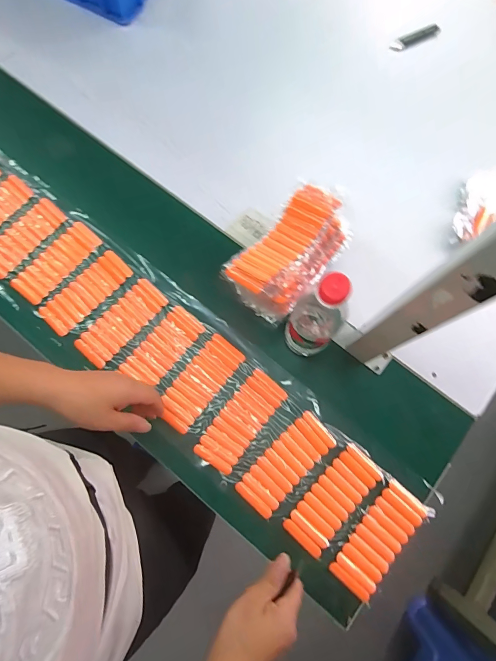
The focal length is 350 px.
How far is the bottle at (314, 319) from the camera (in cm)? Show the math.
Opposite edges: (348, 277), (290, 350)
True span across the line of sight ~ 12.0 cm
Span in the image = sqrt((348 - 290)**2 + (350 - 277)**2) = 93 px
Depth = focal length * true span / span in the image = 350 * 12.0 / 93 = 45.2 cm
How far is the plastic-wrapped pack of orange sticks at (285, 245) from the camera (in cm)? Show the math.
Opposite edges: (341, 201), (243, 302)
True span across the line of sight ~ 20.9 cm
Span in the image = sqrt((341 - 243)**2 + (302 - 201)**2) = 141 px
Depth = focal length * true span / span in the image = 350 * 20.9 / 141 = 51.9 cm
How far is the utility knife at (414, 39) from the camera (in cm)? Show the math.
Opposite edges: (389, 49), (440, 27)
True span across the line of sight ~ 11.4 cm
Span in the image = sqrt((440 - 389)**2 + (49 - 27)**2) = 56 px
Depth = focal length * true span / span in the image = 350 * 11.4 / 56 = 71.2 cm
